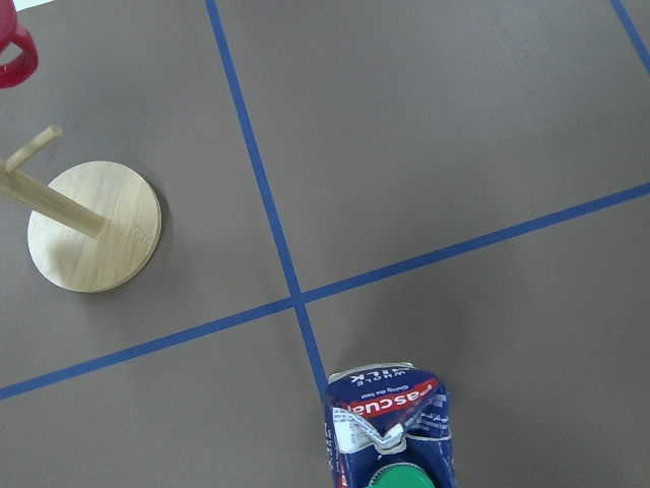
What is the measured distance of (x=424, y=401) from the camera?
0.740ft

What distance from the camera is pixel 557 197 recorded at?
43.6 centimetres

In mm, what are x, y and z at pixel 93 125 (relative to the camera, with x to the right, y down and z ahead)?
(-233, -122, 475)

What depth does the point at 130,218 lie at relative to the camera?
1.441 feet

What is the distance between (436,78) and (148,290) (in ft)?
1.126

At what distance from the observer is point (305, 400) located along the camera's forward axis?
1.339ft

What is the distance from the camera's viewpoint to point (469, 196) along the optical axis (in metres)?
0.440

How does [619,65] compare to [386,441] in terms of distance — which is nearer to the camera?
[386,441]

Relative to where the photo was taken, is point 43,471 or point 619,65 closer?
point 43,471

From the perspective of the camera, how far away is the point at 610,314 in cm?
41.1

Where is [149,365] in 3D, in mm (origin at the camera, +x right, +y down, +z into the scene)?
(-156, 106, 421)

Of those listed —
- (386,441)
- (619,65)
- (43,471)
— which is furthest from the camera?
(619,65)

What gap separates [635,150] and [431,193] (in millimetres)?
196

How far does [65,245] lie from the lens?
0.436 metres

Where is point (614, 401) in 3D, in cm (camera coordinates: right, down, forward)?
(24.3, 13.0, 39.5)

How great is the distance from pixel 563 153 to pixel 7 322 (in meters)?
0.542

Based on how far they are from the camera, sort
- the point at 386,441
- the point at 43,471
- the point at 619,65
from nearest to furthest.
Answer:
the point at 386,441
the point at 43,471
the point at 619,65

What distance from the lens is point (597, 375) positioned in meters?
0.400

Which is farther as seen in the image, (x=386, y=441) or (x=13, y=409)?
(x=13, y=409)

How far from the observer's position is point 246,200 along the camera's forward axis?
45.0 centimetres

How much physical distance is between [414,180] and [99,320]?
12.57 inches

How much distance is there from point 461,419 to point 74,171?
420mm
